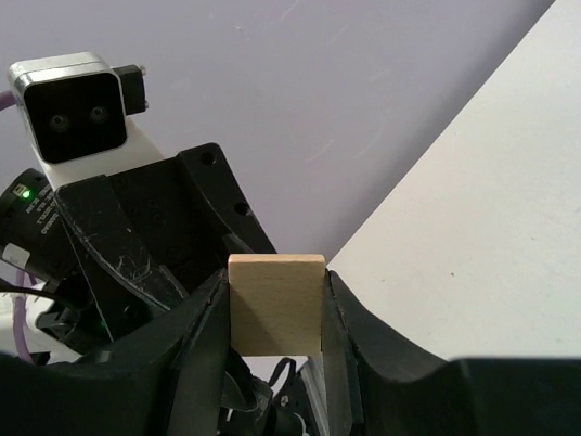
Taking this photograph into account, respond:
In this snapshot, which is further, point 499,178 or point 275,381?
point 275,381

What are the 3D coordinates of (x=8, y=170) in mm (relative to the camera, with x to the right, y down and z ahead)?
(-420, -70, 634)

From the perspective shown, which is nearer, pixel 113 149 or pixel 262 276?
pixel 262 276

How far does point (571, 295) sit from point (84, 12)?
2.270 ft

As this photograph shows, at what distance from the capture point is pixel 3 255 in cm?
25.0

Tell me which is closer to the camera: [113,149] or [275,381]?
[113,149]

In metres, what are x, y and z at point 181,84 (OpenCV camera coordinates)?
(-0.167, -0.205, 0.660)

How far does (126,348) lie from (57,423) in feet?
0.12

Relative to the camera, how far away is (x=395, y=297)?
0.58 metres

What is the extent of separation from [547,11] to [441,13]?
0.17 meters

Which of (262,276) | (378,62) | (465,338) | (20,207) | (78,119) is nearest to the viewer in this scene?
(262,276)

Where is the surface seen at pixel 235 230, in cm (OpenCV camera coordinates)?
(-2.4, 0.6, 18.7)

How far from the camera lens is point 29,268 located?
0.26m

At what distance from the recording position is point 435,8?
0.69m

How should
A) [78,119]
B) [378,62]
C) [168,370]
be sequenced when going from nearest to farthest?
[168,370] < [78,119] < [378,62]

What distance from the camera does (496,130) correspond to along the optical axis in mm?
610

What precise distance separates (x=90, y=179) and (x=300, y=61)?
55.6 centimetres

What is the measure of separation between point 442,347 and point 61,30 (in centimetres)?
65.4

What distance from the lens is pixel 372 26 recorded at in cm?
68.2

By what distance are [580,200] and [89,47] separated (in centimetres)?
66.0

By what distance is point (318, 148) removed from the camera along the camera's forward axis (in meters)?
0.73

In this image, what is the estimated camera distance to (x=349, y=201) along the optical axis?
0.78 meters

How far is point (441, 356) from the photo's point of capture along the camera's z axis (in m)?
0.46
